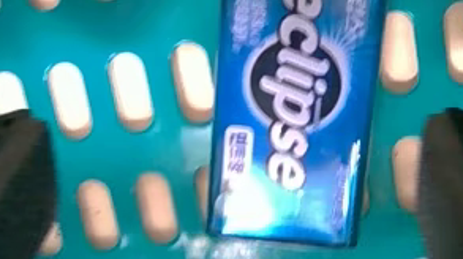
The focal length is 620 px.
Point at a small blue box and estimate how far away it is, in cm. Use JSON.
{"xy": [304, 3], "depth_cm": 14.4}
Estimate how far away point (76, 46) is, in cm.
17.1
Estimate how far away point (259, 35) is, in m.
0.146
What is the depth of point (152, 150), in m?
0.177
